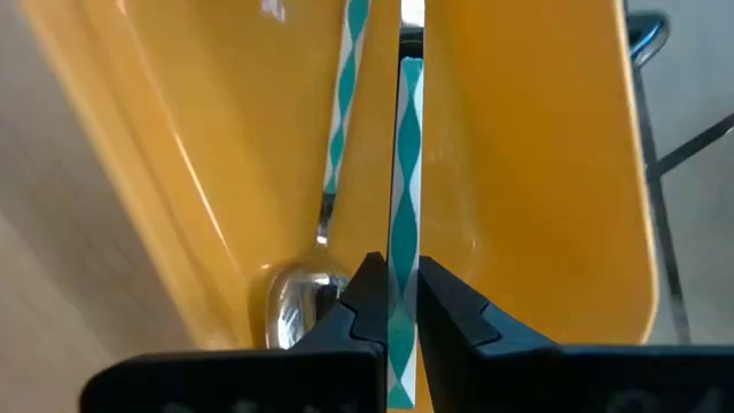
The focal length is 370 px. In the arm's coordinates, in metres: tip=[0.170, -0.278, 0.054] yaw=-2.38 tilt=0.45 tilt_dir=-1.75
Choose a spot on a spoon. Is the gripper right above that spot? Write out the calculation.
Spoon: pixel (310, 282)
Going straight down, the gripper lands at: (348, 235)
Offset right in the picture ≈ -0.019 m
Offset up in the picture ≈ -0.017 m
Picture right, in the arm's axes = (cos(yaw), sin(yaw)) = (cos(-2.38), sin(-2.38)) = (-0.724, -0.690)
Picture up, in the arm's axes = (-sin(yaw), cos(yaw)) = (0.690, -0.724)
Move = offset right * picture right + offset up * picture up = -0.019 * (-0.724, -0.690) + (-0.017) * (0.690, -0.724) = (0.002, 0.025) m
Goal = tip + move = (0.170, -0.278) + (0.002, 0.025) = (0.172, -0.253) m
Distance to move = sqrt(0.002^2 + 0.025^2) = 0.025 m
Lined up (within 0.02 m)? 0.025 >= 0.02, so no
